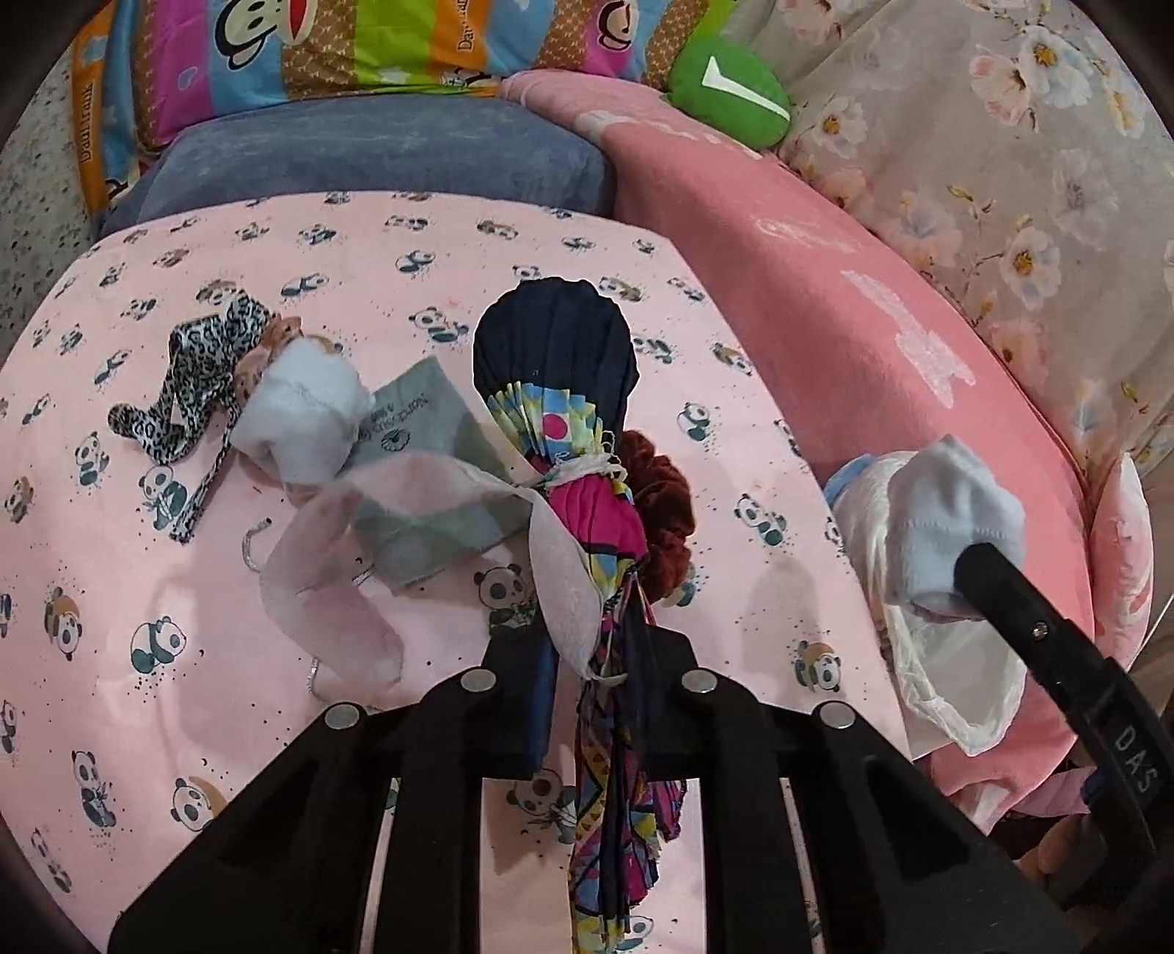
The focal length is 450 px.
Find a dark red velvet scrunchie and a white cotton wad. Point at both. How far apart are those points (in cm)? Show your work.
Dark red velvet scrunchie: at (662, 494), depth ≈ 19.6 cm
White cotton wad: at (299, 422), depth ≈ 14.5 cm
Offset in the image plane ≈ 14.4 cm
Depth offset = 19.6 - 14.5 = 5.1 cm
Distance = sqrt(offset in the image plane^2 + depth offset^2) = sqrt(14.4^2 + 5.1^2) = 15.3 cm
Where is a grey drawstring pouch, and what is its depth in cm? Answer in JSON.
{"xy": [422, 412], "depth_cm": 20.0}
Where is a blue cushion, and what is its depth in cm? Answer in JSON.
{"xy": [417, 140], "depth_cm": 45.7}
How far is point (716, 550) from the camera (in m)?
0.222
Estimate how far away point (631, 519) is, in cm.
12.3
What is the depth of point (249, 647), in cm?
12.8
